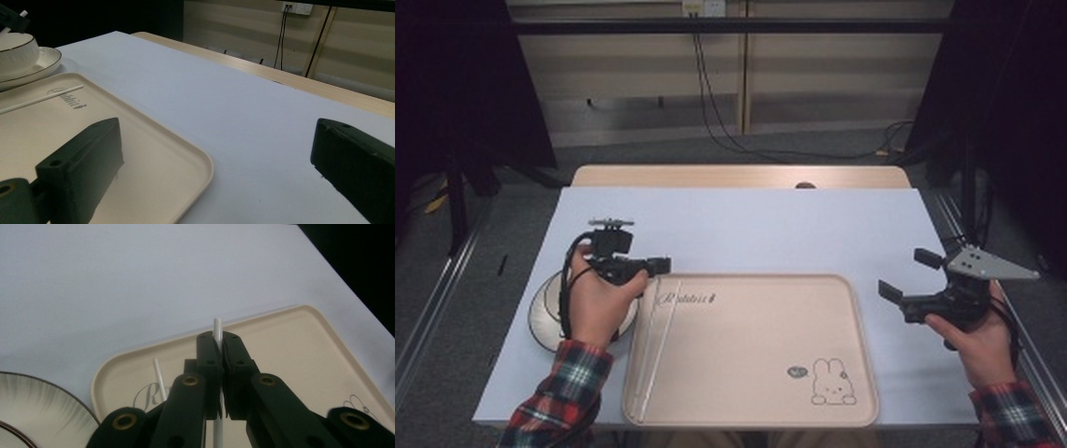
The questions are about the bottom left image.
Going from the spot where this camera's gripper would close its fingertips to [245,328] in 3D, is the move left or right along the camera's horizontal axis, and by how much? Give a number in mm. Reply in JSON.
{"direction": "right", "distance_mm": 58}

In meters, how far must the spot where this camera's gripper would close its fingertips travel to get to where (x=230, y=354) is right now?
0.026

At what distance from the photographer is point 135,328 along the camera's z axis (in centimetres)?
22.5

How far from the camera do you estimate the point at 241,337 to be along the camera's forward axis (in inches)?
10.78

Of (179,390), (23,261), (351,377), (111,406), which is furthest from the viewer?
(351,377)

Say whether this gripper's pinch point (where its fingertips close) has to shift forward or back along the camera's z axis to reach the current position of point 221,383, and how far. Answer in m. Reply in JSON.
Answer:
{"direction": "back", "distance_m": 0.027}

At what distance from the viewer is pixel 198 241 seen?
0.346 m

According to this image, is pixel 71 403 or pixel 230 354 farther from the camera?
pixel 71 403

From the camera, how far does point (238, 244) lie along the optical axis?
390 mm

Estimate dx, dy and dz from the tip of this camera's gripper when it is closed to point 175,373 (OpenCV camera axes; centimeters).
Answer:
(-3.3, 3.4, 10.1)

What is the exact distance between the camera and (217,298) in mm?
296

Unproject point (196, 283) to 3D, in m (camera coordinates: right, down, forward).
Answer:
(0.000, -0.076, 0.296)

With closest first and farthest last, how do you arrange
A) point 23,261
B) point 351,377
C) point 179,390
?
point 179,390 < point 23,261 < point 351,377

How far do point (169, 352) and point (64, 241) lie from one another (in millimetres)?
189

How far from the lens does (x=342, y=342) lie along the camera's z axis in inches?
13.41

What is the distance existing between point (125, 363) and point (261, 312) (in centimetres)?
21.9

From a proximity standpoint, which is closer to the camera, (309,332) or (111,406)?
(111,406)

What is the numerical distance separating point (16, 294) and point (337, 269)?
70.6cm

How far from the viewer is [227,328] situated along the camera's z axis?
26.7 centimetres

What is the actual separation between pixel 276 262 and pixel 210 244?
149mm

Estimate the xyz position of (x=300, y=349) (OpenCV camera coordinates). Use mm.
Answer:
(159, 22, 308)

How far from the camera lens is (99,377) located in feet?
0.585

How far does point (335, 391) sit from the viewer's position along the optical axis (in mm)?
292

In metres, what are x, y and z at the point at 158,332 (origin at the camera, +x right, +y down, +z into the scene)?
(-0.045, -0.003, 0.233)

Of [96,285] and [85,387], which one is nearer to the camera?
[85,387]

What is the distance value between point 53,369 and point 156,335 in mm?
102

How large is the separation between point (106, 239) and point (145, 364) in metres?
0.186
